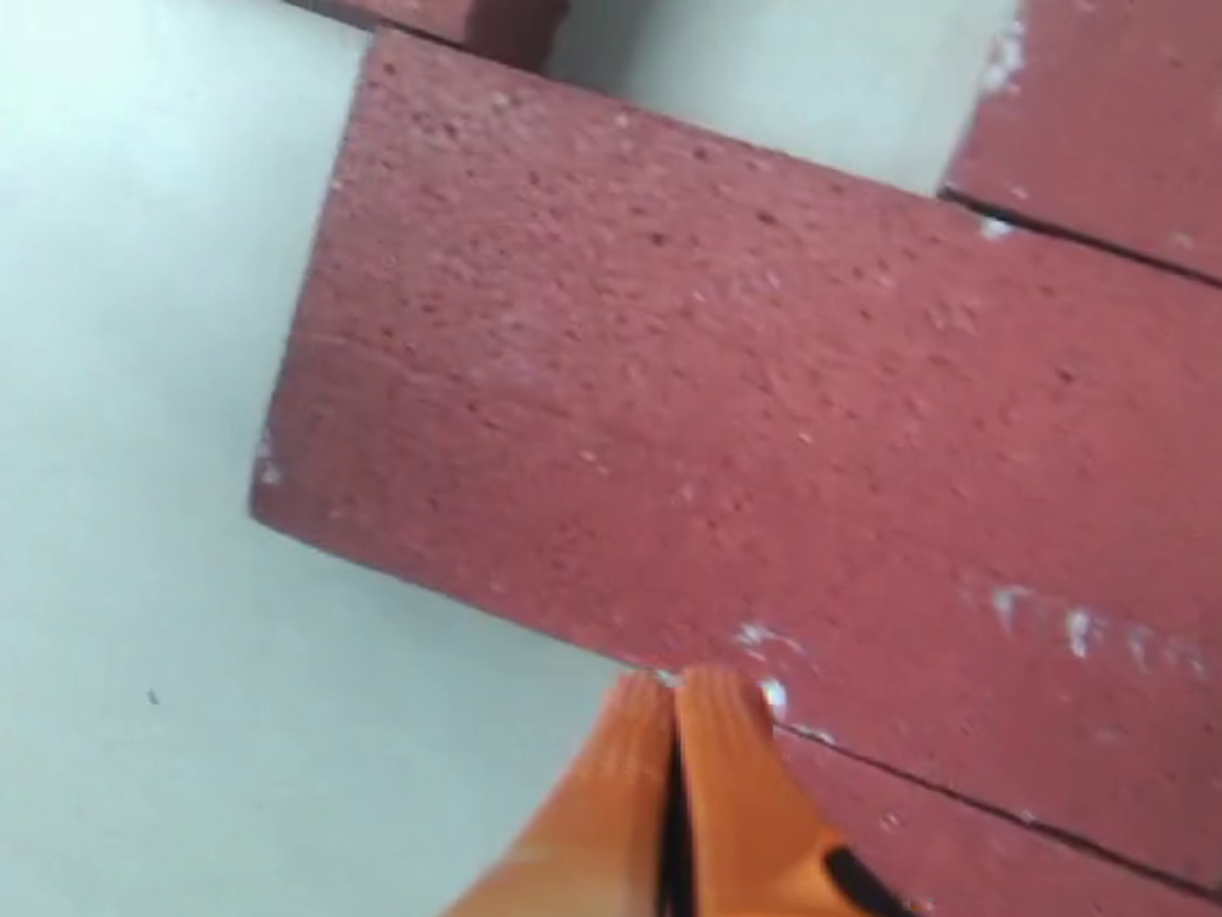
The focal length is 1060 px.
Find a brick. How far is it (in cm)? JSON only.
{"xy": [675, 396], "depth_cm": 23.0}
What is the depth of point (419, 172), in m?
0.234
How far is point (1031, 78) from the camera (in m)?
0.207
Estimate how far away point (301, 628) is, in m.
0.308
